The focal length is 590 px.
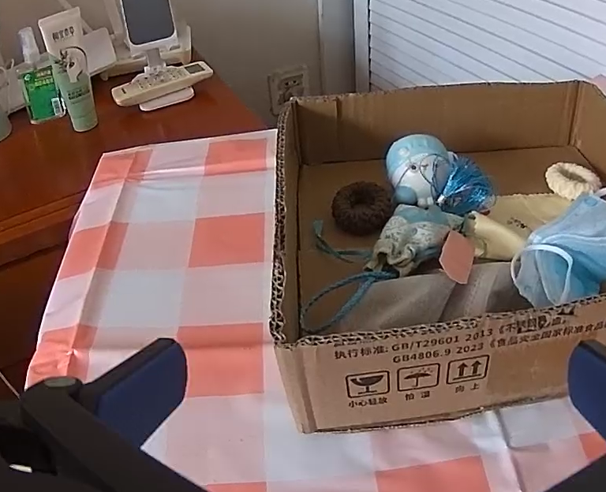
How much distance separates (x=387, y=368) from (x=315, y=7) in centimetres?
93.2

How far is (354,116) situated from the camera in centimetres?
45.2

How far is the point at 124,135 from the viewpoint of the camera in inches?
27.00

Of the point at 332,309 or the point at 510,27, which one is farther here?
the point at 510,27

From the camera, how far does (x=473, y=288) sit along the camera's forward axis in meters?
0.312

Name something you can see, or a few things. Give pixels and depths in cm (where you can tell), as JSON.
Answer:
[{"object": "tablecloth", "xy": [180, 229], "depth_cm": 44.9}, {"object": "dark scrunchie", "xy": [361, 206], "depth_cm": 41.2}, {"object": "patterned pouch", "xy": [413, 240], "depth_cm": 35.1}, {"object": "wooden nightstand", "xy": [14, 181], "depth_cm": 63.3}, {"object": "open cardboard box", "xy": [495, 363], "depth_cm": 26.8}, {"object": "cream scrunchie", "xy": [574, 179]}]

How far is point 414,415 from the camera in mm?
293

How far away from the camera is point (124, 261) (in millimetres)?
421

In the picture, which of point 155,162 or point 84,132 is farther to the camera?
point 84,132

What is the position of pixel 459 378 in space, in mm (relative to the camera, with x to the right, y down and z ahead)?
(75, 65, 274)

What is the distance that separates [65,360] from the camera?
13.76 inches

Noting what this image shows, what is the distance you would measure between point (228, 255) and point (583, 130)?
30.6 centimetres

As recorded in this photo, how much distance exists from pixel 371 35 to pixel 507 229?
0.777 metres

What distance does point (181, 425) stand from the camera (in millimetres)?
316

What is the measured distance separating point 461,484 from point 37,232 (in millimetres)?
506

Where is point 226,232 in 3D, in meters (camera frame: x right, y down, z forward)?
(-0.058, -0.010, 0.440)

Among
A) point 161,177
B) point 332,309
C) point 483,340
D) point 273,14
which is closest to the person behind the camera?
point 483,340

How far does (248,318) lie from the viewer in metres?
0.373
